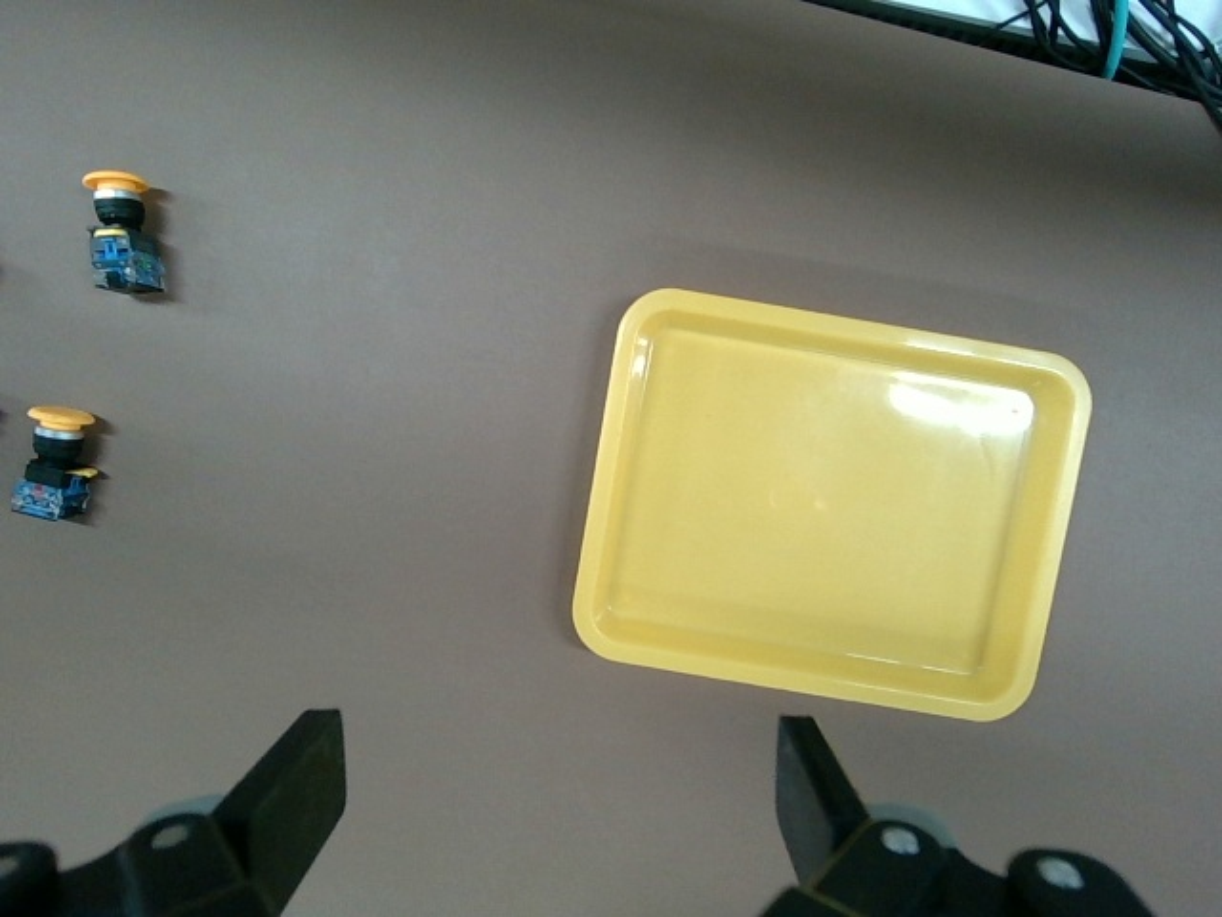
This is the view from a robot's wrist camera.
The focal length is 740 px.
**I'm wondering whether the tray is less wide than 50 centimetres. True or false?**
true

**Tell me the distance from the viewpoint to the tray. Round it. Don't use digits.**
fifty-four centimetres

